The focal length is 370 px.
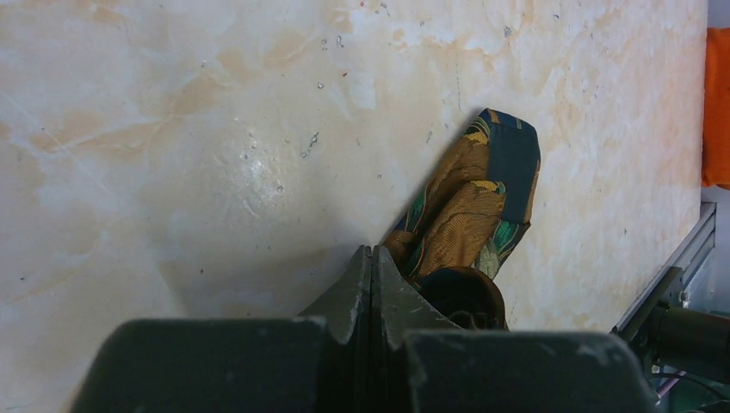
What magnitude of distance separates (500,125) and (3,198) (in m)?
0.19

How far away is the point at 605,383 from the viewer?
3.0cm

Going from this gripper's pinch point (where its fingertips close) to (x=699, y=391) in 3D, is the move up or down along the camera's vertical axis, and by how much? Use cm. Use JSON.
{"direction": "down", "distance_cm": 16.7}

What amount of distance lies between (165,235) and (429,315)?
0.257ft

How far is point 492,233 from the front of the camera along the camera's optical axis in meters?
0.19

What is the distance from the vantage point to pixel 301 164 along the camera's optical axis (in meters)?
0.13

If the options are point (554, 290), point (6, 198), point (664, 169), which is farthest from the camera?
point (664, 169)

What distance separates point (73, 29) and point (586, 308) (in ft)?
1.15

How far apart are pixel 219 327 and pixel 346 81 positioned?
0.12 m

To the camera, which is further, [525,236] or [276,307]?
[525,236]

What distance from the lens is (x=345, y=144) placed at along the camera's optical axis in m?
0.14

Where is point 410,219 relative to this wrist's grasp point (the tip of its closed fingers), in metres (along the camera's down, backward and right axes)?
(-0.014, -0.015, 0.017)

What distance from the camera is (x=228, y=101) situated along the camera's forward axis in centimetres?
11.5

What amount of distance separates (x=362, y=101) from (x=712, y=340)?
41.4cm

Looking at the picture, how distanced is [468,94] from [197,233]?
0.14 m

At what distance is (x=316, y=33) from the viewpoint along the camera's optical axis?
13.2cm

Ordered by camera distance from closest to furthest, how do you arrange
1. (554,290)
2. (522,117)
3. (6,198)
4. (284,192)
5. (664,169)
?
(6,198) → (284,192) → (522,117) → (554,290) → (664,169)

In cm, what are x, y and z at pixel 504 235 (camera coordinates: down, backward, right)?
(1.5, -19.3, 6.9)

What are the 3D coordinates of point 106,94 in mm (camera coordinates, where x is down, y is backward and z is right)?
(-29, -96, -69)

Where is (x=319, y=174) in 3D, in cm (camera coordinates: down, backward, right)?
(-1.2, -13.7, -1.9)

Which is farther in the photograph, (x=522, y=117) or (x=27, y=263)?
(x=522, y=117)

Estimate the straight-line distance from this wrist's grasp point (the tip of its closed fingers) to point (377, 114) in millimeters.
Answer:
57

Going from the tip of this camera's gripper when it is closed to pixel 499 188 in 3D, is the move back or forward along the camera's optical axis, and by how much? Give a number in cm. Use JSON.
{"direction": "forward", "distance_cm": 3.9}

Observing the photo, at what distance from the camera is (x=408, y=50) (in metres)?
0.16

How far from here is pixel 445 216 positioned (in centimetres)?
16.8

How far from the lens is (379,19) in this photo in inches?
5.85

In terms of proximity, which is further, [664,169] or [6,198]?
[664,169]
